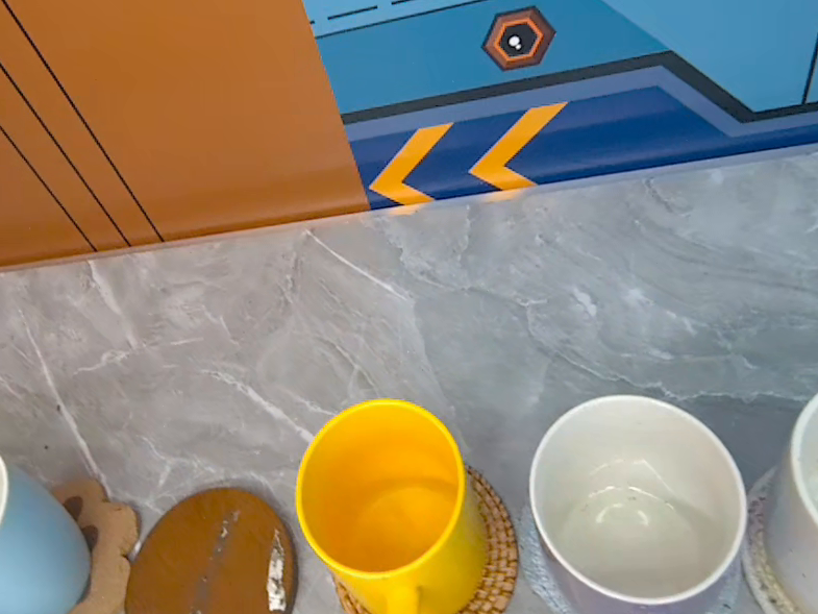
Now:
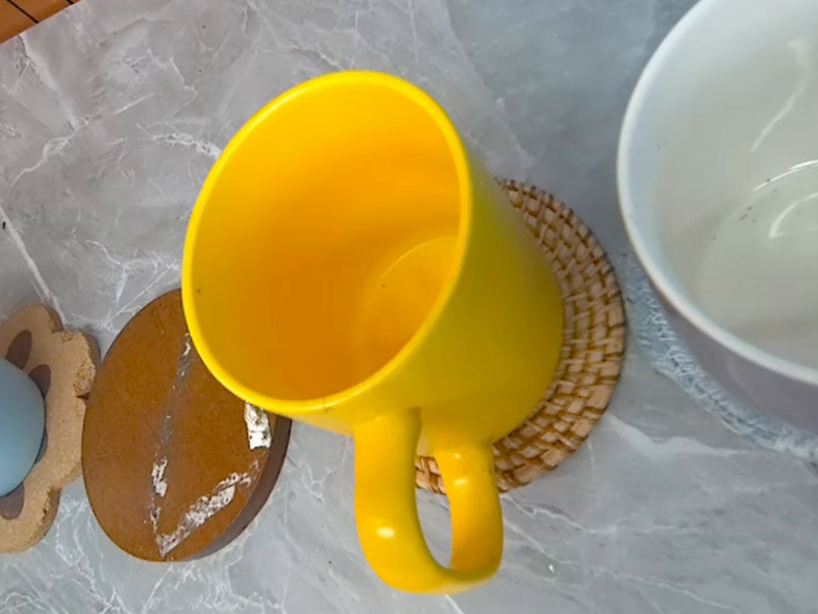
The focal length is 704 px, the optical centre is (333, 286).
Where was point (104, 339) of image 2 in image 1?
[148, 514]
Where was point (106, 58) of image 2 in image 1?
[166, 302]
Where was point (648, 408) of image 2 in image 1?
[527, 613]
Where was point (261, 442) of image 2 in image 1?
[278, 606]
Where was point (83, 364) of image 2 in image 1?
[129, 530]
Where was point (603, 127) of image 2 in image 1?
[511, 439]
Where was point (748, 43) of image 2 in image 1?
[589, 432]
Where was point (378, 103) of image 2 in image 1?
[414, 420]
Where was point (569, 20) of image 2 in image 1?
[497, 369]
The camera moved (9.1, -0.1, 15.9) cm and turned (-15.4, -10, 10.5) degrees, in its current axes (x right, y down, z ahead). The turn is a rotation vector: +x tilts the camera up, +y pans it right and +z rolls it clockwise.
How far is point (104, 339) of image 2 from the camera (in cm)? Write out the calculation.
Same point in image 1: (148, 514)
Lens distortion: small, but non-square pixels can throw off triangulation
Estimated depth: about 35.4 cm
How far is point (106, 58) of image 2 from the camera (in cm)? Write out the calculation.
Same point in image 1: (166, 302)
Lens distortion: small, but non-square pixels can throw off triangulation
Estimated depth: about 42.7 cm
